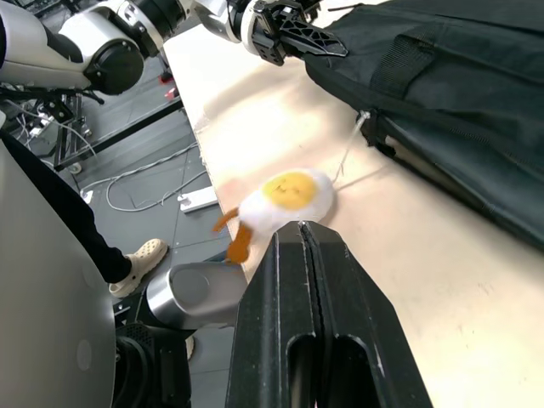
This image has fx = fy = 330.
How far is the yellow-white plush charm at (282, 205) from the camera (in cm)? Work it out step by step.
True size ≈ 9.1 cm
Edges: (239, 229), (330, 180)
Size in pixels = √((330 − 239)² + (229 − 180)²) = 103 px
Distance from the camera = focal length × true size ÷ size in pixels = 330 × 9.1 ÷ 103 = 29.2 cm
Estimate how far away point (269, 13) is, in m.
0.334
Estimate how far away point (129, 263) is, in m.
1.153
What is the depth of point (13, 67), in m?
0.285
